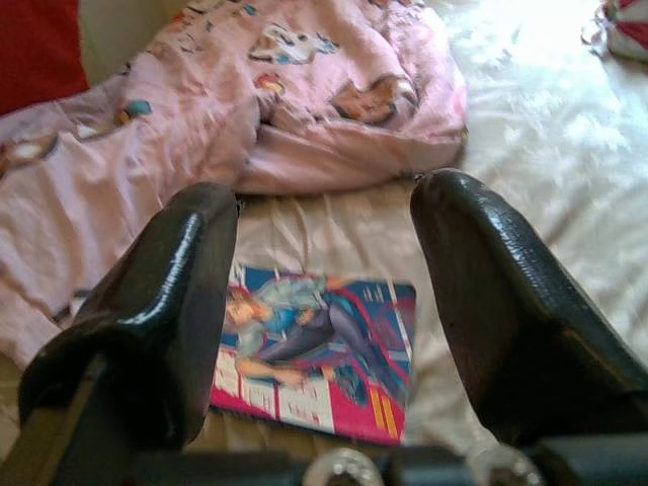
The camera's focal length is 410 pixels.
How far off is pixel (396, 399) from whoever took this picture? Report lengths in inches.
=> 12.7 in
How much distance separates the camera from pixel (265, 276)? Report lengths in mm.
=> 423 mm
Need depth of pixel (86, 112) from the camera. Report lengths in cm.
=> 71.1 cm
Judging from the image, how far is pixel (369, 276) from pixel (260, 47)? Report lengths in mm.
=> 639 mm
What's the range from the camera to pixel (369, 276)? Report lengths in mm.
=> 425 mm
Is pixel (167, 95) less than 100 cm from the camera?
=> yes
